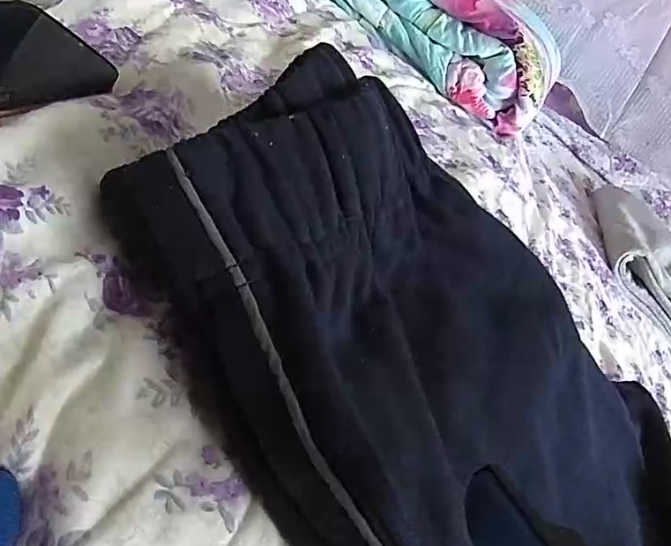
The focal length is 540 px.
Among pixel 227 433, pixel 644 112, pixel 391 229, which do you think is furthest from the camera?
pixel 644 112

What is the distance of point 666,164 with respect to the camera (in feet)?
2.67

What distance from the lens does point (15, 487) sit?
8.6 centimetres

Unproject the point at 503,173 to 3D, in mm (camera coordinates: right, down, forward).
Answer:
(144, -85, 439)

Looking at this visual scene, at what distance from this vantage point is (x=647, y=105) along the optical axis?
80.4 centimetres

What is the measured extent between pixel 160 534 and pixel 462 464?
0.09 m

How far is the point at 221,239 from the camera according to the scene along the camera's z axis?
0.13 metres

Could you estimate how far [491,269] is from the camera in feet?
0.69

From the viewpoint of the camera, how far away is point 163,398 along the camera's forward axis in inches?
4.87

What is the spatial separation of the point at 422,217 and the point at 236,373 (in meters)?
0.10

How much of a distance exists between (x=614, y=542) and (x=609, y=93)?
83.7 centimetres

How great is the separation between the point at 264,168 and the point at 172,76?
119 millimetres

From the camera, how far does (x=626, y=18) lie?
29.70 inches

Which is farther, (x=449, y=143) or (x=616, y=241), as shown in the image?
(x=616, y=241)

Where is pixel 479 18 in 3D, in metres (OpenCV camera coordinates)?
(0.155, -0.259, 0.500)

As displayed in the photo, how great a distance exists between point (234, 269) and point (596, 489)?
20.0 cm

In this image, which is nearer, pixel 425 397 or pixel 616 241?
pixel 425 397

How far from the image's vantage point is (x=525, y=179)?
482mm

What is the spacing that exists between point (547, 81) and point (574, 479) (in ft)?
1.56

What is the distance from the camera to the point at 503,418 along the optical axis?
17.8cm

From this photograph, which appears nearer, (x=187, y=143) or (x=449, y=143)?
(x=187, y=143)

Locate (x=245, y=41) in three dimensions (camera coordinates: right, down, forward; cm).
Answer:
(-5.4, -15.3, 33.1)

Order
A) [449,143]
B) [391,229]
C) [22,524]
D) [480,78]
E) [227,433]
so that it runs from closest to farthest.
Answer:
[22,524] → [227,433] → [391,229] → [449,143] → [480,78]
